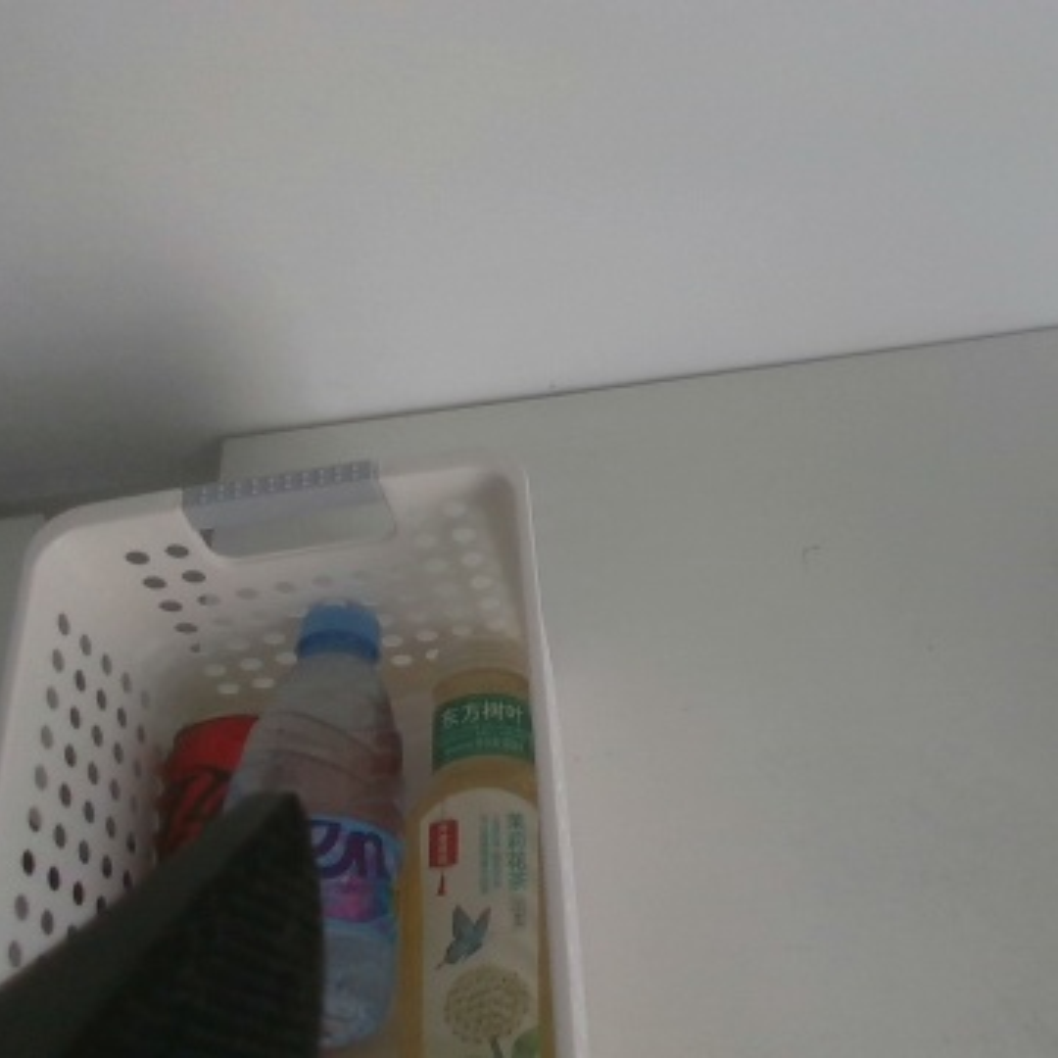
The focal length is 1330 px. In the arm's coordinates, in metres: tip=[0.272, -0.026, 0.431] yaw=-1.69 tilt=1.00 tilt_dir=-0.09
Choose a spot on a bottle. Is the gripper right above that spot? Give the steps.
Bottle: pixel (324, 736)
Spot straight below the gripper: below the image
Offset right in the image ≈ -0.155 m
Offset up in the image ≈ 0.183 m
Image right, in the arm's axes = (cos(yaw), sin(yaw)) = (cos(-1.69), sin(-1.69)) = (-0.119, -0.993)
Image up, in the arm's axes = (-sin(yaw), cos(yaw)) = (0.993, -0.119)
Move = offset right × image right + offset up × image up = -0.155 × (-0.119, -0.993) + 0.183 × (0.993, -0.119) = (0.200, 0.132) m
New position = tip + move = (0.272, -0.026) + (0.200, 0.132) = (0.472, 0.106) m
Distance to move = √(0.200² + 0.132²) = 0.240 m
Lined up (within 0.02 m)? 0.240 ≥ 0.02, so no
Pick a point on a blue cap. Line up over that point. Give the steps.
Blue cap: pixel (339, 621)
Spot straight below the gripper: below the image
Offset right in the image ≈ -0.162 m
Offset up in the image ≈ 0.241 m
Image right, in the arm's axes = (cos(yaw), sin(yaw)) = (cos(-1.69), sin(-1.69)) = (-0.119, -0.993)
Image up, in the arm's axes = (-sin(yaw), cos(yaw)) = (0.993, -0.119)
Move = offset right × image right + offset up × image up = -0.162 × (-0.119, -0.993) + 0.241 × (0.993, -0.119) = (0.259, 0.132) m
New position = tip + move = (0.272, -0.026) + (0.259, 0.132) = (0.531, 0.106) m
Distance to move = √(0.259² + 0.132²) = 0.291 m
Lined up before the move (within 0.02 m)? 0.291 ≥ 0.02, so no
